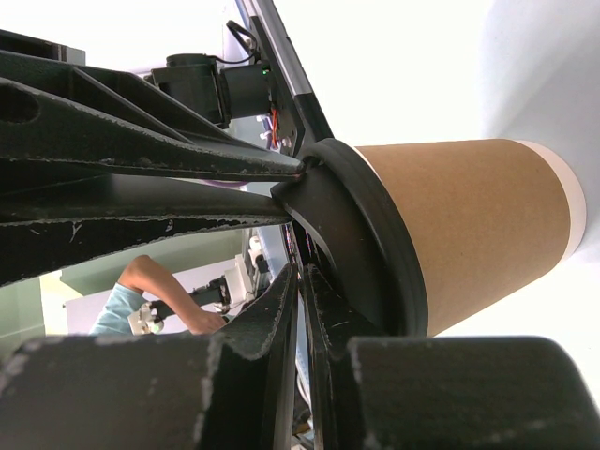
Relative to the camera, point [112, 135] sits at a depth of 9 cm.
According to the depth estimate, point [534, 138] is 16 cm from the camera.
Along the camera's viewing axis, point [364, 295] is 11 cm out.
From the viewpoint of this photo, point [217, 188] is 12 cm away.
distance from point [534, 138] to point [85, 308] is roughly 234 cm
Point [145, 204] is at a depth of 10 cm.
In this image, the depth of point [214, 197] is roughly 12 cm.
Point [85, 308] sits 202 cm from the camera.
